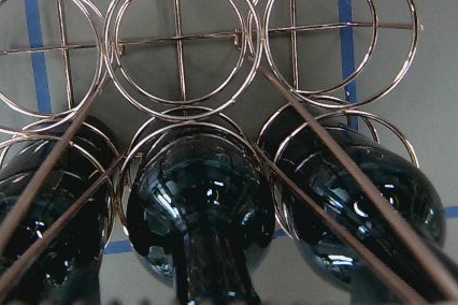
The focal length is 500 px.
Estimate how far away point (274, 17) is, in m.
0.382
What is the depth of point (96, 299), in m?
0.234
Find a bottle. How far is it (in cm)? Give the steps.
Pixel: (199, 205)
Opposite edges: (140, 256), (269, 191)
Size in pixels = √((269 - 140)² + (256 - 191)²) = 144 px
Physical size ≈ 6.8 cm
Depth = focal length × physical size / size in pixels = 500 × 6.8 / 144 = 23.6 cm
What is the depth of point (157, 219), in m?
0.227
